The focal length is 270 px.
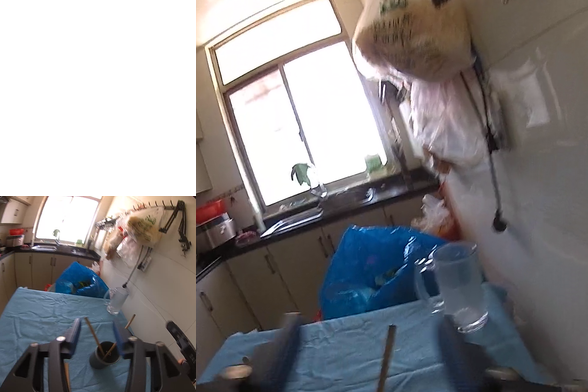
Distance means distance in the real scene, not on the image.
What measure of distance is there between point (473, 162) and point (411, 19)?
348mm

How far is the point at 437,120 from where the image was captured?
65.5cm

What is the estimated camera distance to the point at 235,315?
1406 millimetres

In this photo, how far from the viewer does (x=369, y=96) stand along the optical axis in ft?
6.34

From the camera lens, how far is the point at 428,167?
5.892 feet

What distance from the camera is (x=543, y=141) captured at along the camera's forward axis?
0.39m

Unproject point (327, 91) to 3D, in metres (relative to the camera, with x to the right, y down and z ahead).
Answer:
(-0.481, -0.841, 1.983)

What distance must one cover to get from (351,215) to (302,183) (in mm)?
540

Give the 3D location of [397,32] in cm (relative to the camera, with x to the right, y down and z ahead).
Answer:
(1.7, -31.5, 45.1)

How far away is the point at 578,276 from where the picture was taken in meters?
0.35

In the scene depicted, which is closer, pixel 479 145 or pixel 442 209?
pixel 479 145

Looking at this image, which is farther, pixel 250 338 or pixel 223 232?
pixel 223 232

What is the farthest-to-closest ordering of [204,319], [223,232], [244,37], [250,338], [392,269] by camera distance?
[244,37], [223,232], [204,319], [392,269], [250,338]

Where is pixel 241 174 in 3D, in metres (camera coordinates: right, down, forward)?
(-1.197, -0.218, 1.960)

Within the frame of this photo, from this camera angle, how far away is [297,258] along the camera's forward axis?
151.8 centimetres

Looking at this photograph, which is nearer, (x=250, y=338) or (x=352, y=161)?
(x=250, y=338)

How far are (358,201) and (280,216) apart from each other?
758 mm

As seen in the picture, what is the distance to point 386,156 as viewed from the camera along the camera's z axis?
2.06 meters

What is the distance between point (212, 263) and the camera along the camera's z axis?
1368 millimetres

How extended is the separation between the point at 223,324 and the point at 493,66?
1.74 m

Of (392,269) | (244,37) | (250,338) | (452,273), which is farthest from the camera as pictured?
(244,37)

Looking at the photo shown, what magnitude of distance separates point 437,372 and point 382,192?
55.12 inches

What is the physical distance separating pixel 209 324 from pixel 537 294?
155.2 centimetres
